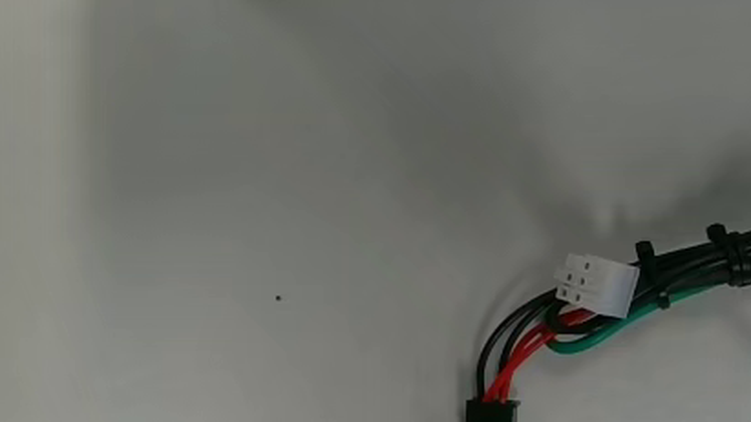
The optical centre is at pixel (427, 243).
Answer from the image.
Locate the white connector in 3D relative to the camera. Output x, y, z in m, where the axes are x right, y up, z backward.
(0.042, -0.010, -0.183)
